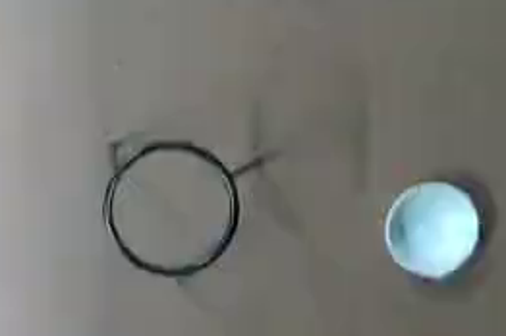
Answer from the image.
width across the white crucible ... 67 mm
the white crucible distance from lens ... 550 mm
